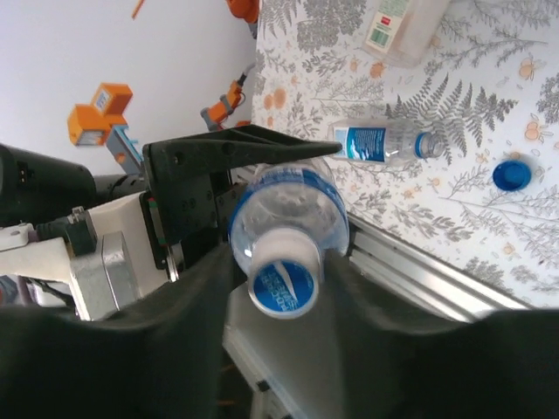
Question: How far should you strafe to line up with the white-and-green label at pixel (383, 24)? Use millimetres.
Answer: Right 112 millimetres.

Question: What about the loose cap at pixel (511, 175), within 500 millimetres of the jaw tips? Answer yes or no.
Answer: Yes.

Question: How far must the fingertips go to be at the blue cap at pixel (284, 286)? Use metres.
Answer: 0.019 metres.

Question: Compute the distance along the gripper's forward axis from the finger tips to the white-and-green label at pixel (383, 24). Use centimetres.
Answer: 31.4 centimetres.

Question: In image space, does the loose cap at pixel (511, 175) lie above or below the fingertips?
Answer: Above.

